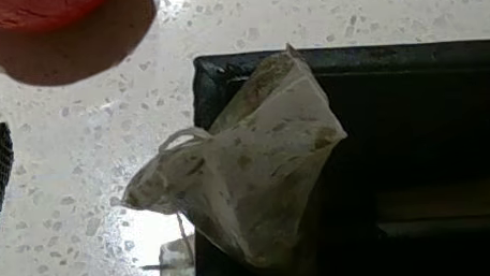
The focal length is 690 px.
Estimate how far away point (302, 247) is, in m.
0.13
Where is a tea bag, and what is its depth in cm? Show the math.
Position in the image: (233, 175)
Endpoints: (213, 242), (304, 61)
Size in pixels = √((304 - 213)² + (242 - 61)²) = 203 px
True size ≈ 3.8 cm
Depth = focal length · true size / size in pixels = 690 · 3.8 / 203 = 12.9 cm
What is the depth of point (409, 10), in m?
0.25
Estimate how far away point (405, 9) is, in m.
0.25
